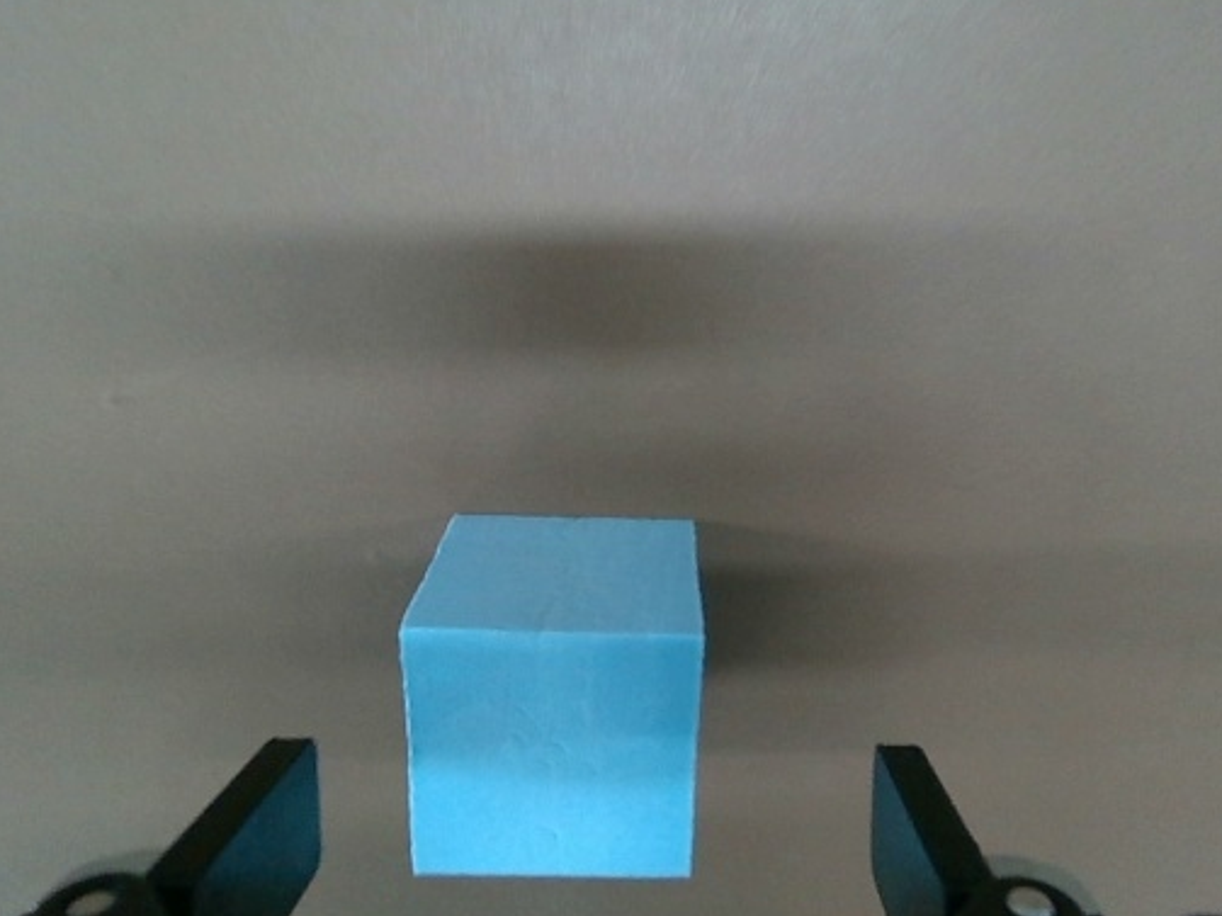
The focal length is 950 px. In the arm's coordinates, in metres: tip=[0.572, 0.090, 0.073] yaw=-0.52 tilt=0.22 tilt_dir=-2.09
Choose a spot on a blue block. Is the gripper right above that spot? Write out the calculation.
Blue block: at (550, 637)
Spot straight below the gripper: (607, 671)
Offset right in the picture ~ -0.011 m
Offset up in the picture ~ 0.007 m
Picture right, in the arm's axes = (cos(yaw), sin(yaw)) = (cos(-0.52), sin(-0.52)) = (0.868, -0.497)
Picture up, in the arm's axes = (-sin(yaw), cos(yaw)) = (0.497, 0.868)
Move = offset right * picture right + offset up * picture up = -0.011 * (0.868, -0.497) + 0.007 * (0.497, 0.868) = (-0.006, 0.012) m
Target = tip + move = (0.572, 0.090) + (-0.006, 0.012) = (0.566, 0.102) m
Length of the move = sqrt((-0.006)**2 + 0.012**2) = 0.013 m
Lined up (within 0.02 m)? 0.013 < 0.02, so yes
